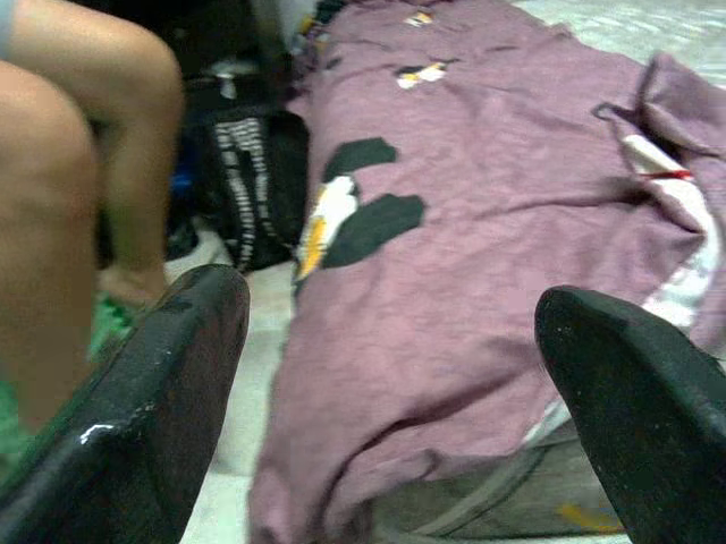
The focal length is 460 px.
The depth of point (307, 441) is 27 cm.
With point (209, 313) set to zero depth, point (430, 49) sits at 78 cm.
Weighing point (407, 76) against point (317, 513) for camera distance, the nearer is point (317, 513).
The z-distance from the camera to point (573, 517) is 24 cm.
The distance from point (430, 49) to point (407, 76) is 16 cm.
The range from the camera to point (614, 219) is 32 cm.
